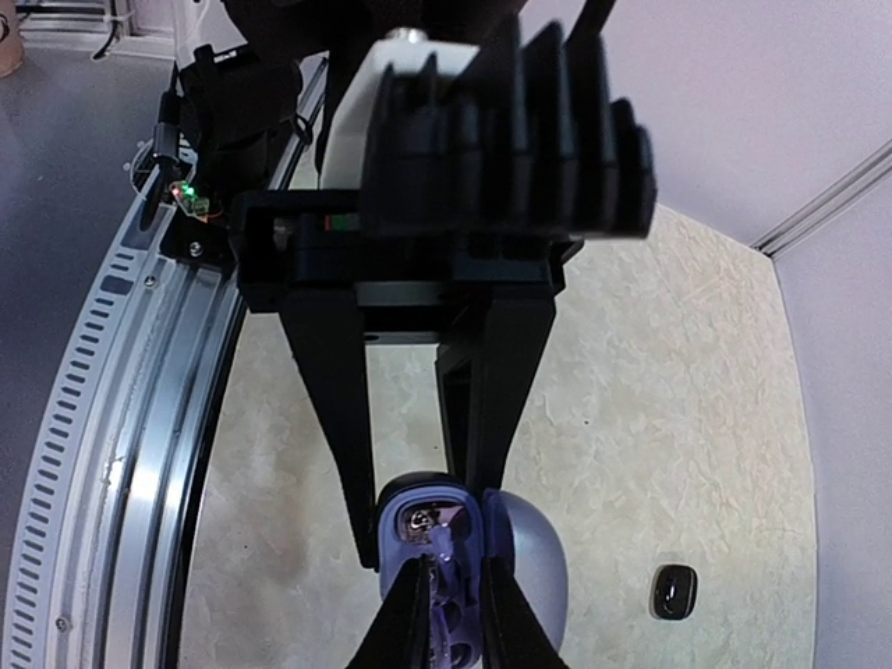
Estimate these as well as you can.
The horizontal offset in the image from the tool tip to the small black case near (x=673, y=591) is 204 mm to the right.
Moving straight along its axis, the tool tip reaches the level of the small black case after 160 mm.
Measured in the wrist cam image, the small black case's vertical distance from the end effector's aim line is 274 mm down.
